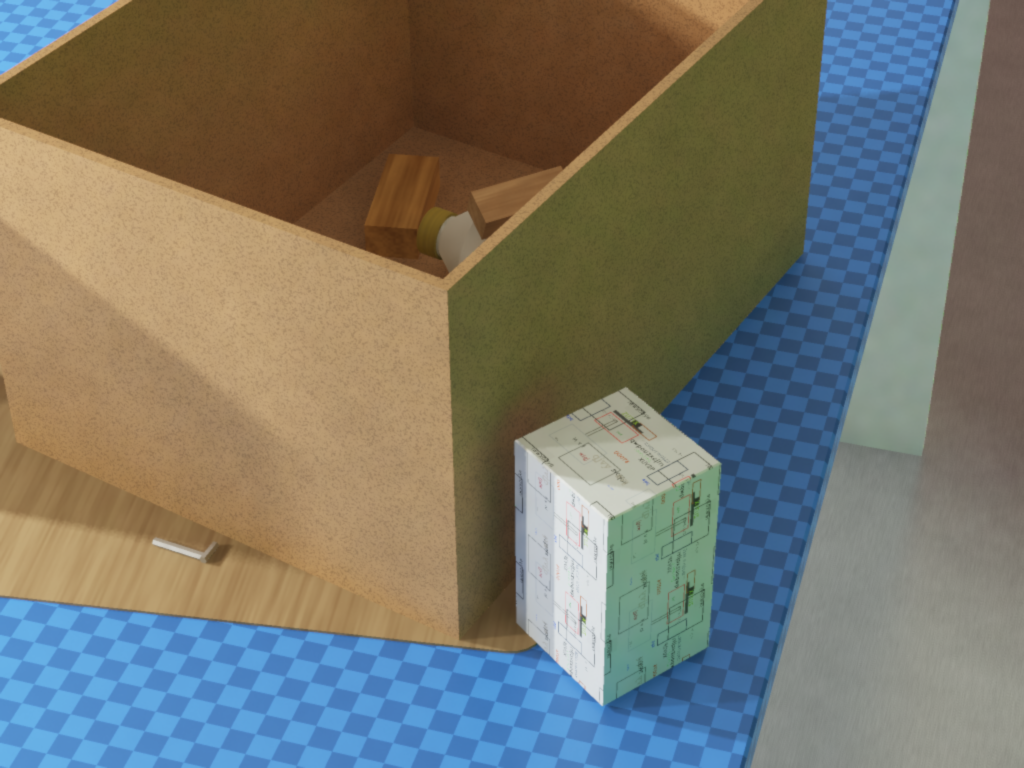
(1) What's the 3D distance the hex key at (x=187, y=550) to the box at (x=615, y=543), in cm? No need to be exact. Don't use digits.
Solution: Twenty-seven centimetres.
(2) Which of these is closer to the viewer: the box at (x=615, y=543) or the spot at (x=613, y=382)?
Solution: The box at (x=615, y=543).
(3) If you measured straight from the block at (x=401, y=205) to the spot at (x=623, y=442) with a ruler, what would you get, in cm? No need to be exact. Don't use digits.
Solution: Thirty-eight centimetres.
(4) So how far away from us is the block at (x=401, y=205) in this picture, in cm? No need to be exact. Don't use digits.
Solution: One hundred thirty-three centimetres.
(5) So how far away from us is the spot at (x=543, y=333) in this picture, in cm? No need to be exact. Don't use digits.
Solution: One hundred four centimetres.
